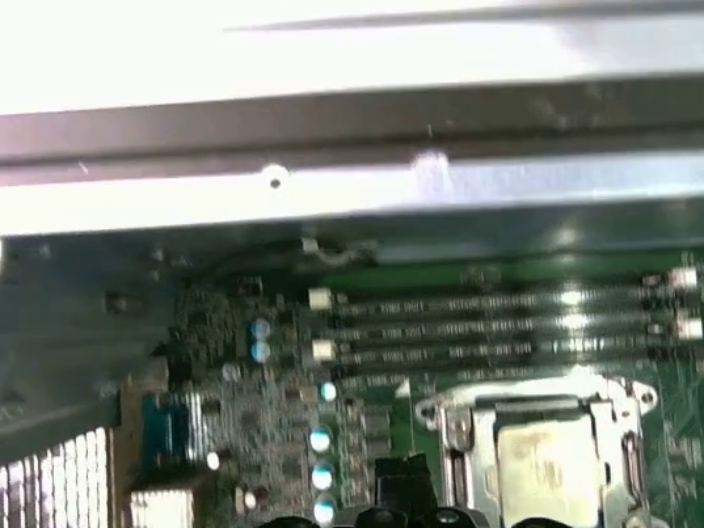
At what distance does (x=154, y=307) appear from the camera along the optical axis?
0.166m

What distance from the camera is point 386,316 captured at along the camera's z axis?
220 millimetres

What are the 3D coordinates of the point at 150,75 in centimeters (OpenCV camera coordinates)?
(-10.0, -9.3, 26.2)

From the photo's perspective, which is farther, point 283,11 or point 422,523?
point 283,11

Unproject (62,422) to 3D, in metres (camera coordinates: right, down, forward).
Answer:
(-0.088, 0.048, 0.159)

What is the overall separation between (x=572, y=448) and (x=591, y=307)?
0.059m

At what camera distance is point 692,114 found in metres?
0.075

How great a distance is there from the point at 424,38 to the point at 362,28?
31 mm

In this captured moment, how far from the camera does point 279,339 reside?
22.2cm

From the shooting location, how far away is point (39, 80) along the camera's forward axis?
26.2 cm

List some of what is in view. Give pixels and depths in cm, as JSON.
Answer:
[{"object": "silvery cpu cover", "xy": [628, 409], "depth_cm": 20.9}]

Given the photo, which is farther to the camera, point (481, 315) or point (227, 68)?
point (227, 68)

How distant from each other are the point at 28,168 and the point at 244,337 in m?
0.152

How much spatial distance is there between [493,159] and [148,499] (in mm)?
178

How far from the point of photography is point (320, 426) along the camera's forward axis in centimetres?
21.7

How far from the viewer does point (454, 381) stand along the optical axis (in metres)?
0.217

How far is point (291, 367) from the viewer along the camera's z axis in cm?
22.1

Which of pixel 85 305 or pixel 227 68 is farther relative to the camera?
pixel 227 68
